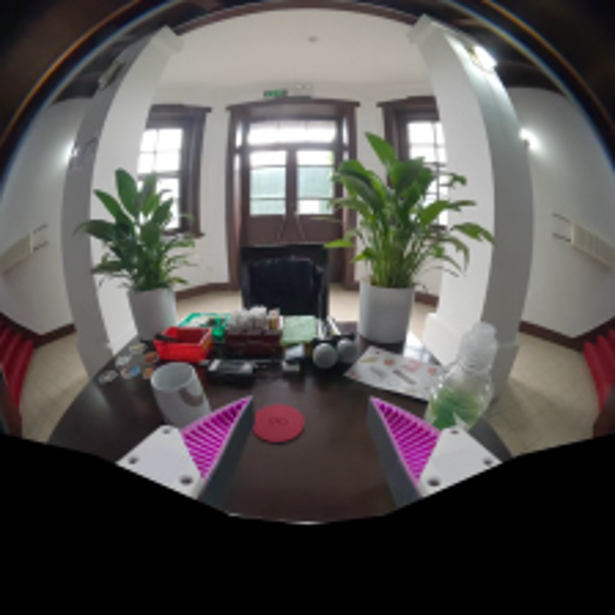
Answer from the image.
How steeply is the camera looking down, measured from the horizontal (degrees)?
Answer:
22
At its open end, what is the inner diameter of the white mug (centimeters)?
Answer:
7.8
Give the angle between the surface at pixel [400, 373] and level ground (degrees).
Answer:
3
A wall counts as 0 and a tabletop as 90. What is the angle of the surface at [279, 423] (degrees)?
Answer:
89
